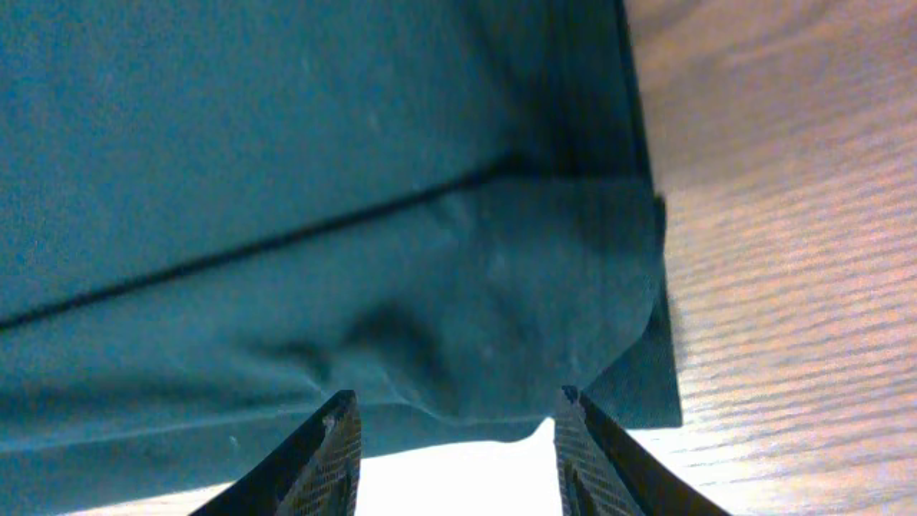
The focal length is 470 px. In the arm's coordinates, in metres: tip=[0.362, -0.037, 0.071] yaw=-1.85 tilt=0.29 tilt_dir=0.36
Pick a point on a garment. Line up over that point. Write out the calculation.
Garment: pixel (333, 205)
Going straight down, the gripper lands at: (493, 308)
Error right in the image ~ -0.063 m
Error up in the image ~ 0.036 m
Image right, in the arm's axes = (cos(yaw), sin(yaw)) = (cos(-1.85), sin(-1.85)) = (-0.276, -0.961)
Image up, in the arm's axes = (-sin(yaw), cos(yaw)) = (0.961, -0.276)
Move = error right * image right + error up * image up = -0.063 * (-0.276, -0.961) + 0.036 * (0.961, -0.276) = (0.052, 0.051) m
Goal = tip + move = (0.362, -0.037) + (0.052, 0.051) = (0.414, 0.014) m
Length of the move = sqrt(0.052**2 + 0.051**2) = 0.073 m
Lined up to begin with (within 0.02 m)? 0.073 >= 0.02, so no
